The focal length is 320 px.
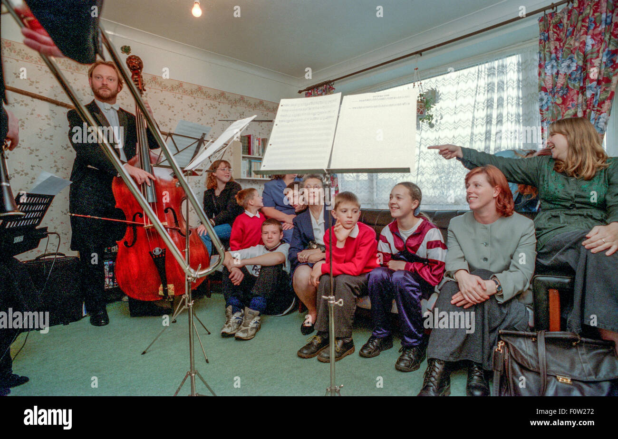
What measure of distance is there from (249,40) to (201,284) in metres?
2.59

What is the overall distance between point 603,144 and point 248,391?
3127 millimetres

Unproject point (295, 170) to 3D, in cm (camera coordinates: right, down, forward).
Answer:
(-4, -16, 104)

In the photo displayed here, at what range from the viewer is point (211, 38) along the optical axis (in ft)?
11.2

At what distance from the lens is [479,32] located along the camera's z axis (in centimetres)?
289

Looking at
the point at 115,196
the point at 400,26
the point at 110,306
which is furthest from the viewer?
the point at 400,26

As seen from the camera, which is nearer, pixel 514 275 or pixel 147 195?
pixel 514 275

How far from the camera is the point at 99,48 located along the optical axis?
56 centimetres

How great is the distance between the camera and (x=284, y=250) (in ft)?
7.47

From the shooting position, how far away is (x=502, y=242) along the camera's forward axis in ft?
5.08

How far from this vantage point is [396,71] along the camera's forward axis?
369cm

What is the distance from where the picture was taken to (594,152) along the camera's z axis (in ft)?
5.21

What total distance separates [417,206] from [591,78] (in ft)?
5.55

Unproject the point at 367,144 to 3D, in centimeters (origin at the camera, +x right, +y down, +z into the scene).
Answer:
(19, -24, 103)

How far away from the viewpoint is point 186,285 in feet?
3.62

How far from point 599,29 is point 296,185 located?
2421 mm

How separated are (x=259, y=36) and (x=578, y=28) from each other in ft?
8.95

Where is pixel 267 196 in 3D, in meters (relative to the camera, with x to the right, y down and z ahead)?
(-0.36, -0.20, 2.83)

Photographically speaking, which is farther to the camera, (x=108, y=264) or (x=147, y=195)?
(x=108, y=264)

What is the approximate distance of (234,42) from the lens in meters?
3.53

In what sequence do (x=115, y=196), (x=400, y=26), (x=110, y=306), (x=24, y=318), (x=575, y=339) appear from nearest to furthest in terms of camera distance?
(x=575, y=339)
(x=24, y=318)
(x=115, y=196)
(x=110, y=306)
(x=400, y=26)

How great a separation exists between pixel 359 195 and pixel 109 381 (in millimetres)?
3313

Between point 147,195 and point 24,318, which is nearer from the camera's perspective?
point 24,318
